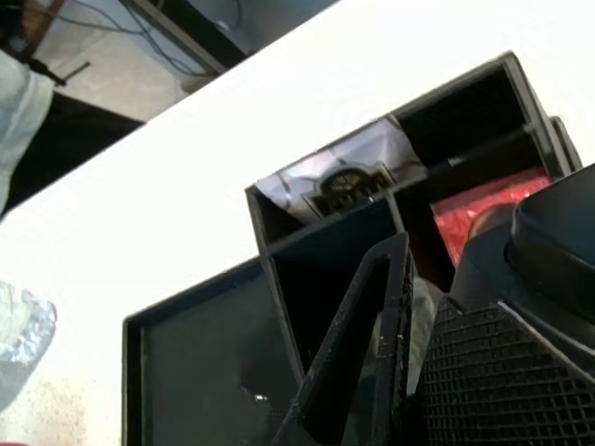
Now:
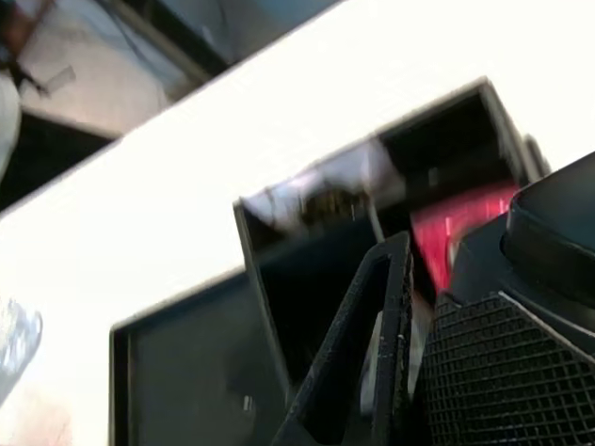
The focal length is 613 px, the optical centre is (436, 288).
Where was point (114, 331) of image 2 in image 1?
[127, 322]
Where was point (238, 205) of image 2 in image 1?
[250, 188]
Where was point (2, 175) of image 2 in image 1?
[19, 160]
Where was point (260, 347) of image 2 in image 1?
[275, 339]
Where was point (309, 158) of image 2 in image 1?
[325, 141]
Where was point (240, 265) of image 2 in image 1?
[254, 253]
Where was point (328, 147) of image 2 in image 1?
[344, 129]
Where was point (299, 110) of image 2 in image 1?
[315, 95]
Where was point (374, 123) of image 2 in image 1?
[392, 105]
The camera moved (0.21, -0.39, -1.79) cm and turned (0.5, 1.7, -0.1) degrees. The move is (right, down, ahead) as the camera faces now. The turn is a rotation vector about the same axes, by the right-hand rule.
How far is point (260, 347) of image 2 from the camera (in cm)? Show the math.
Match in image 1: (275, 339)
Lens distortion: small
Without the rotation = (275, 339) rotated by (-0.5, -1.7, 0.1) degrees = (255, 345)
Parallax in x = 255 − 260 = -5 px, too small to triangulate
Estimated depth ≈ 44.0 cm
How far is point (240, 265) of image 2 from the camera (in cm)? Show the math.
Match in image 1: (254, 253)
Lens distortion: small
Without the rotation = (254, 253) rotated by (-0.5, -1.7, 0.1) degrees = (234, 258)
Parallax in y = 258 − 265 = -7 px, too small to triangulate
Estimated depth ≈ 47.8 cm
